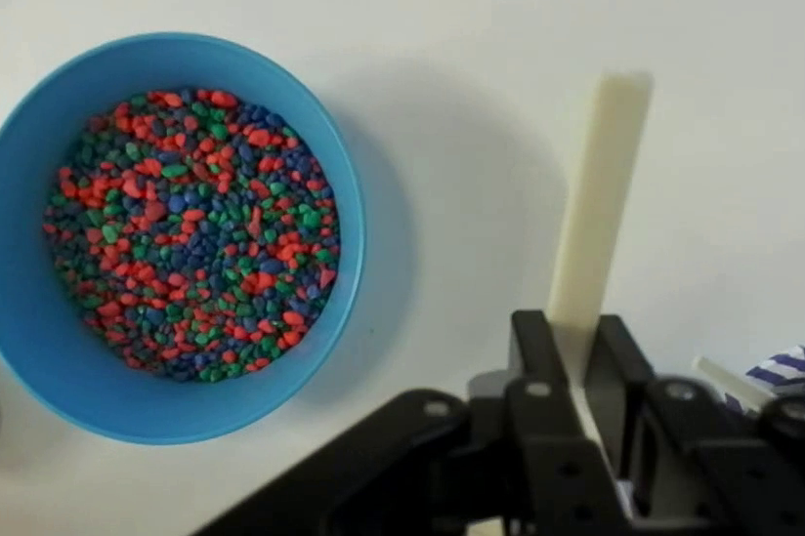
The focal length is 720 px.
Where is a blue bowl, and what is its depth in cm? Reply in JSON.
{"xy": [127, 404], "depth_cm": 33.3}
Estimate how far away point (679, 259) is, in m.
0.35
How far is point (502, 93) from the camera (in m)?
0.37
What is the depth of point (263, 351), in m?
0.36
